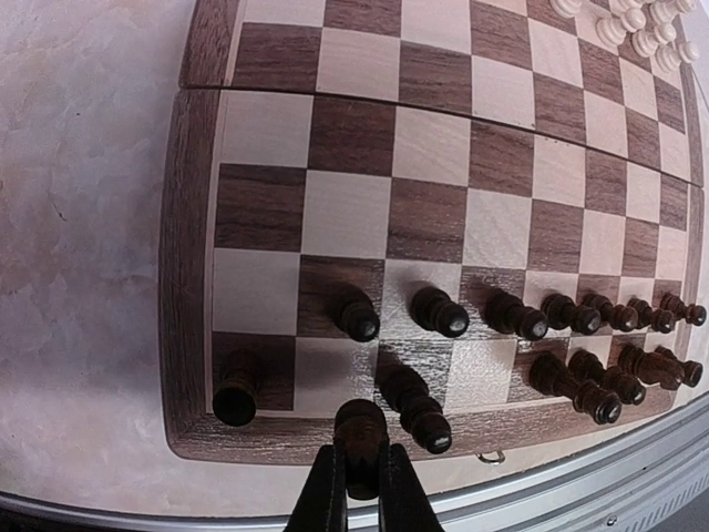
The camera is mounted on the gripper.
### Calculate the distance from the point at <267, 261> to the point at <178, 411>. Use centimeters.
~6.9 cm

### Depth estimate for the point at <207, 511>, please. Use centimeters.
Its depth is about 16.3 cm.

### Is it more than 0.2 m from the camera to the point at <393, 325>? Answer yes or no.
no

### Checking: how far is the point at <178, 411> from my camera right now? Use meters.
It's 0.133 m away.

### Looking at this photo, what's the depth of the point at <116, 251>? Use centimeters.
The depth is 14.7 cm.

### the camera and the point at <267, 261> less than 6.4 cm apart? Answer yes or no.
no

